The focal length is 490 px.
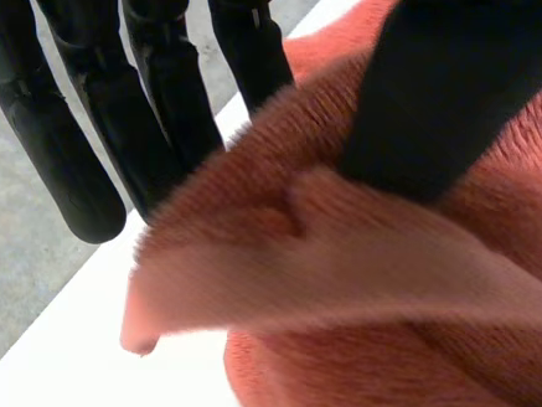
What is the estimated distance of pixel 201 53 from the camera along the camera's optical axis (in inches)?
28.51

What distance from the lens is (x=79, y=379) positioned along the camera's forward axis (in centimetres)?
36.6

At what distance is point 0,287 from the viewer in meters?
0.586

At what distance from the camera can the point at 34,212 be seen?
23.88 inches

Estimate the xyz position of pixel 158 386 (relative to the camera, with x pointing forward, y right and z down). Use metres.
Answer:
(0.285, -0.069, 0.111)

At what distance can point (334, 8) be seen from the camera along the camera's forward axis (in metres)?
0.706

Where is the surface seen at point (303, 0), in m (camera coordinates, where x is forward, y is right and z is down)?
(0.815, 0.050, -0.327)

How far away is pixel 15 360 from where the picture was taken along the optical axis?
1.742 feet

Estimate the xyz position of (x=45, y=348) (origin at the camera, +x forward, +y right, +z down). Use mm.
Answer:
(485, -238, 152)

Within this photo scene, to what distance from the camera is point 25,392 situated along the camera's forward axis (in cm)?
43.0

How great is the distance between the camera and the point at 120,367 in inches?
13.11

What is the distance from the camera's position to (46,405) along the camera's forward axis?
373 millimetres
